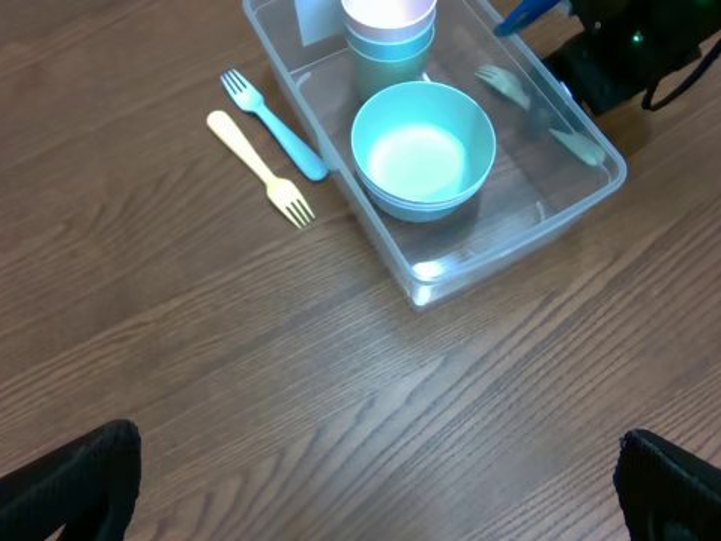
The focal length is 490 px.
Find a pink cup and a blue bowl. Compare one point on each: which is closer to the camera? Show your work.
Pink cup: at (389, 21), depth: about 37.7 cm
Blue bowl: at (424, 132), depth: about 45.5 cm
Comparison: 37.7 < 45.5
Closer to the camera: pink cup
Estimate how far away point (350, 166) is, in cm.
47.0
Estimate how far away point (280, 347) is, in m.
0.41
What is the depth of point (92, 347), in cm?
41.1
